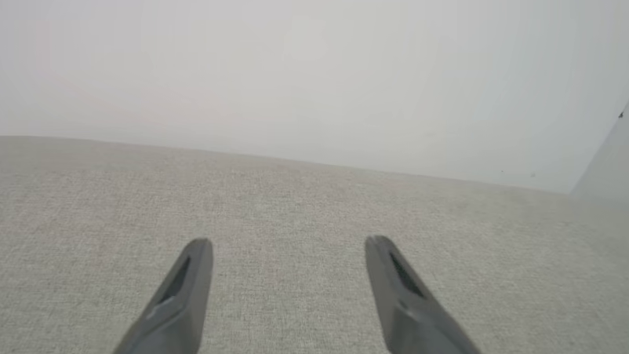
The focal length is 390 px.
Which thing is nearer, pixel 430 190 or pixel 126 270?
pixel 126 270

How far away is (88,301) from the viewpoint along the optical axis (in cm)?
22.4

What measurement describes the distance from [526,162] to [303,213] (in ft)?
1.919

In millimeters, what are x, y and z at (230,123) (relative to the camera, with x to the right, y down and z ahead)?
(-134, -85, 612)

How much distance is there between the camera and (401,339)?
0.254ft

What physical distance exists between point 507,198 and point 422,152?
0.254 meters

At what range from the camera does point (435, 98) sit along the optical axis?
0.656m

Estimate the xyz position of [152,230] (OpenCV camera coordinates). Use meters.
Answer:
(-0.126, 0.041, 0.291)

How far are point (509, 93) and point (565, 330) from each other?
49.3cm

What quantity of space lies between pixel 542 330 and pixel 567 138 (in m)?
0.597

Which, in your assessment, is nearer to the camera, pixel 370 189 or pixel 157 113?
pixel 370 189

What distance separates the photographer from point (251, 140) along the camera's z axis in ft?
2.070

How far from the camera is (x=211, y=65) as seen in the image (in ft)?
1.854

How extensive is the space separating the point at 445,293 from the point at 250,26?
43.9 centimetres

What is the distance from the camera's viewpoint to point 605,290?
0.328 m

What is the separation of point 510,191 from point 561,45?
0.328 meters

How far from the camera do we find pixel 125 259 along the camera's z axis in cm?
25.9

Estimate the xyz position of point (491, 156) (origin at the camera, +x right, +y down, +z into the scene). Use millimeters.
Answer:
(324, -37, 736)

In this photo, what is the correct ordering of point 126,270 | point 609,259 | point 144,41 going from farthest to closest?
point 144,41 → point 609,259 → point 126,270

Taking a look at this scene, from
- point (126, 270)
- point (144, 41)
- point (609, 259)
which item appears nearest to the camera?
point (126, 270)

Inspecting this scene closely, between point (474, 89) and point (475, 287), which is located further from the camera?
point (474, 89)

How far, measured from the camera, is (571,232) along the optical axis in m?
0.411

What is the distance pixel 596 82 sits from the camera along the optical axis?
0.698 metres
